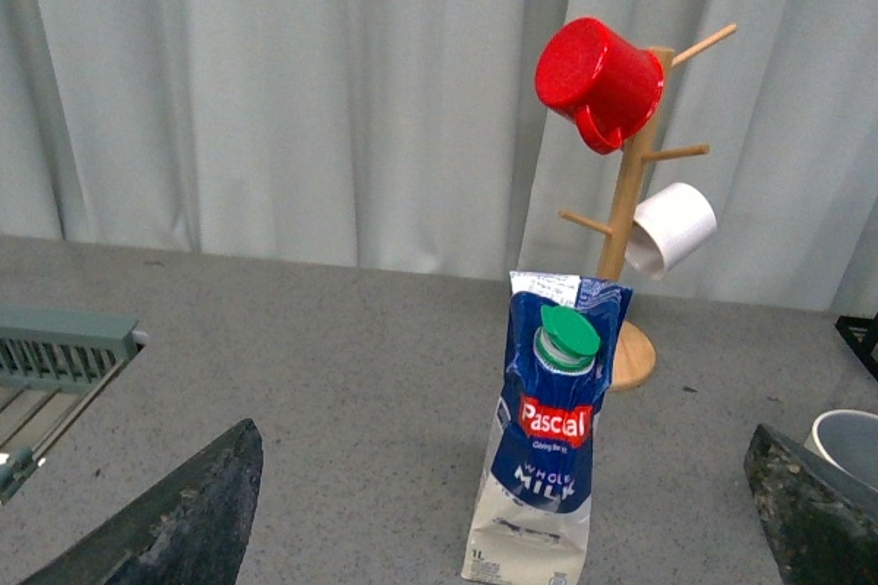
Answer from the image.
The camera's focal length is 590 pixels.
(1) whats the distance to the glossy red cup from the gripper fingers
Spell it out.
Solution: Fourteen inches
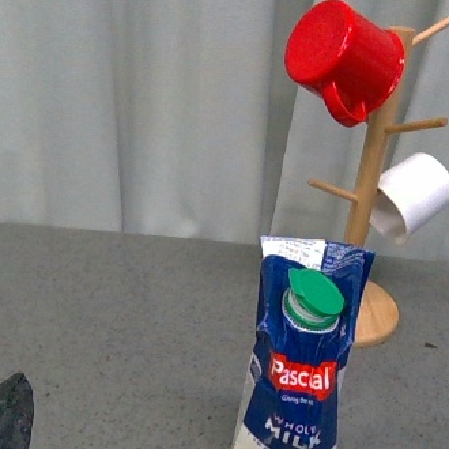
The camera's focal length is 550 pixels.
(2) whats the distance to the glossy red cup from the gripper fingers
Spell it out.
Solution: Fourteen inches
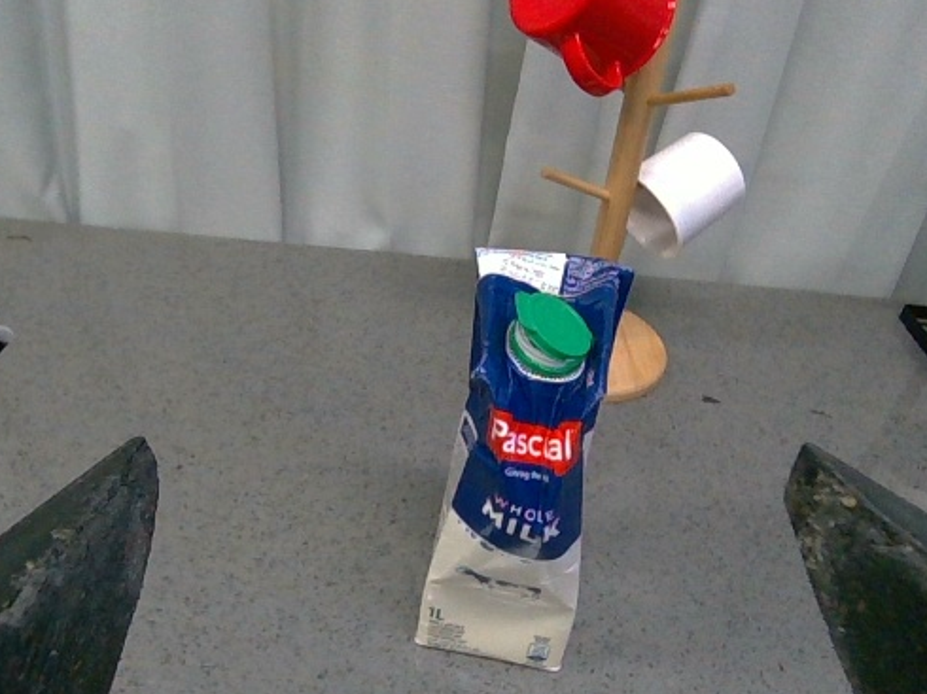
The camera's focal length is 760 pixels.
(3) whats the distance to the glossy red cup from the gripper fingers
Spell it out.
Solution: Fourteen inches
